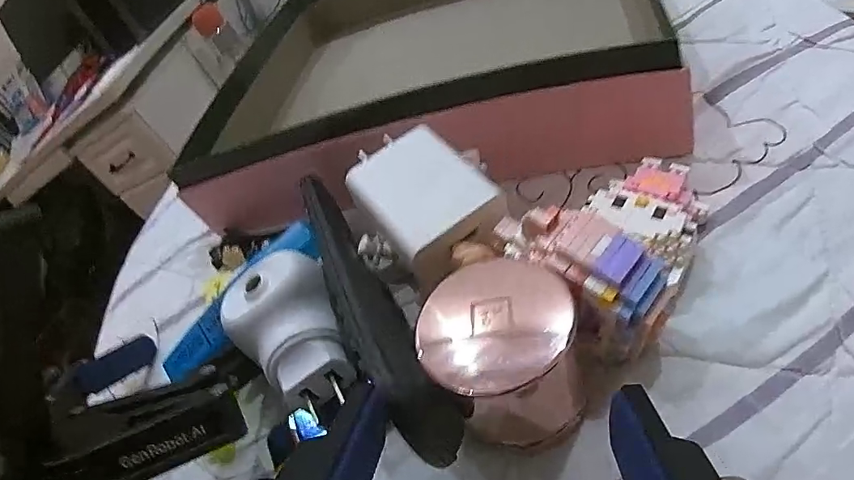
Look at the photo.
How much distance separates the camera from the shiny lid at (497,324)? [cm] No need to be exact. 13 centimeters from the camera.
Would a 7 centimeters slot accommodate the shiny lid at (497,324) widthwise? Yes
